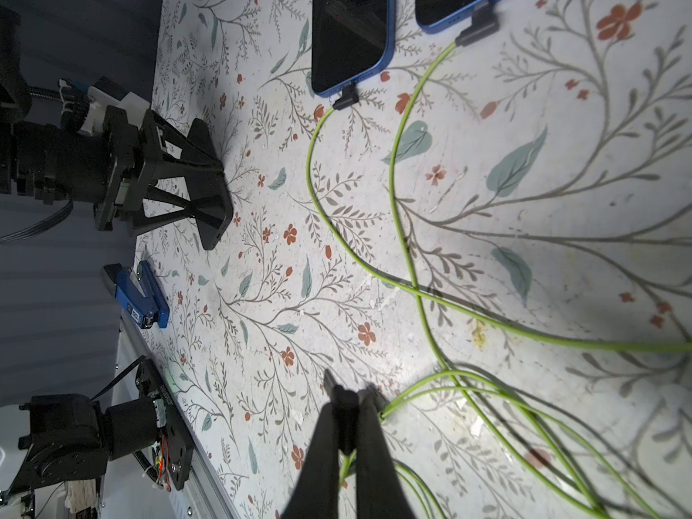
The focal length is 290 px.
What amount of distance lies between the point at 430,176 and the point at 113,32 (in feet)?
2.108

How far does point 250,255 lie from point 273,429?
0.149 meters

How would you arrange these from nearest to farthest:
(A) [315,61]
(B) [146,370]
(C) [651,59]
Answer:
(C) [651,59] < (A) [315,61] < (B) [146,370]

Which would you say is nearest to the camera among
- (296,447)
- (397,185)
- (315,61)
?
(397,185)

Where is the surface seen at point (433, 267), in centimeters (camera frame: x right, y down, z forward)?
(4.9, 0.4, 16.2)

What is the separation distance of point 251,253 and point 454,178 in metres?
0.205

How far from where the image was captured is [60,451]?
32.7 cm

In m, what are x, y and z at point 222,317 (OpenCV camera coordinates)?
(-0.136, 0.059, 0.327)

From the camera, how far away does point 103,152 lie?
260 millimetres

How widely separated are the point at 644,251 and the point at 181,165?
1.071 ft

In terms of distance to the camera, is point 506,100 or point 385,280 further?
point 385,280

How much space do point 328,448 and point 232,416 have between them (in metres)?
0.282

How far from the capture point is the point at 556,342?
0.402 ft

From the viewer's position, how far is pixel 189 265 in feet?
1.277

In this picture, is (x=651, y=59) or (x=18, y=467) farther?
(x=18, y=467)

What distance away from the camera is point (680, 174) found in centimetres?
10.0

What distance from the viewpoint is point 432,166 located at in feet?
0.535

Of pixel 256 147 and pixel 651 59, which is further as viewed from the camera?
pixel 256 147

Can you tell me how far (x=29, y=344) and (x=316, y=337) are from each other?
64.6 cm

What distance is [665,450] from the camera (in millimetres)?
103

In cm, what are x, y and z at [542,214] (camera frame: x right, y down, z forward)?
(8.7, -1.9, 12.8)

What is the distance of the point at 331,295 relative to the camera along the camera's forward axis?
215 mm

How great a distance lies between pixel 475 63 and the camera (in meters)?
0.147
